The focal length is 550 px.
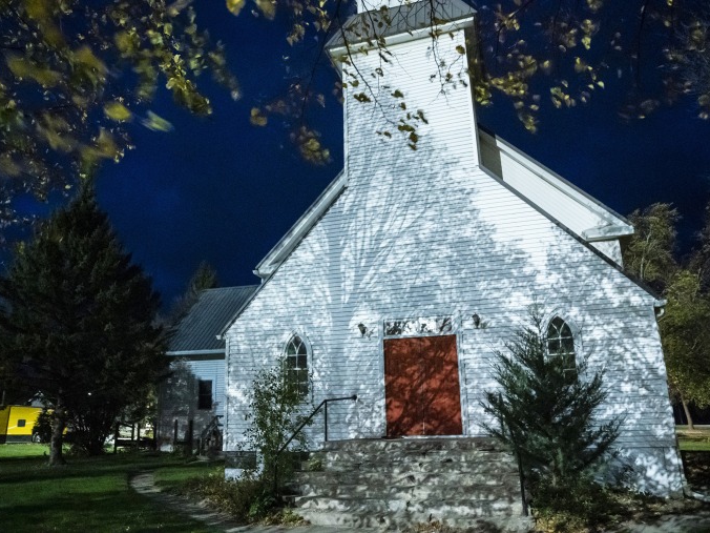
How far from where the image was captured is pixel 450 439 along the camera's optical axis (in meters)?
10.7

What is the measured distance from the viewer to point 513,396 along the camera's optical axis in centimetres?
1020

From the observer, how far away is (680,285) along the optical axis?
30.1m

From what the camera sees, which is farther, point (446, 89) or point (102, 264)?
point (102, 264)

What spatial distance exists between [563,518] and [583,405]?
6.56 feet

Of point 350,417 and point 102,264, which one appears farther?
point 102,264

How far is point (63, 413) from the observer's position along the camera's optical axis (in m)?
18.6

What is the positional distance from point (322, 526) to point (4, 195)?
703 cm

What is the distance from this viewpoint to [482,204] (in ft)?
43.6

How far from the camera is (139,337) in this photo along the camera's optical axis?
2352 centimetres

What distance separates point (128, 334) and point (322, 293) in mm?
12966

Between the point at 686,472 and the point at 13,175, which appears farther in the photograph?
the point at 686,472

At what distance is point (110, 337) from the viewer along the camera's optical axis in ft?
72.9

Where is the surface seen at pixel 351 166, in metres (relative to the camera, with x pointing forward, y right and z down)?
(14.98, -0.10, -2.73)

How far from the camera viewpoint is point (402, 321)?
1328cm

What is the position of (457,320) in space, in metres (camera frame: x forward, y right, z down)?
(12.87, 2.38, 1.25)

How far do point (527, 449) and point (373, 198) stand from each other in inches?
291

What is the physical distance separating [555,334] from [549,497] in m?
4.10

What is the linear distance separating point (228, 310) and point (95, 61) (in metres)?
26.8

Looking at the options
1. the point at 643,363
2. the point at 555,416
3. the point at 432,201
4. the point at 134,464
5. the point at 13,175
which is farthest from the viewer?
the point at 134,464

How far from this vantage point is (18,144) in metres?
3.11

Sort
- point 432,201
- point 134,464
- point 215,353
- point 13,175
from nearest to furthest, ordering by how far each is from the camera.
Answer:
1. point 13,175
2. point 432,201
3. point 134,464
4. point 215,353

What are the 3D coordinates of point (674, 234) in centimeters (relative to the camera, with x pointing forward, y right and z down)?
(3272, 1872, -185)
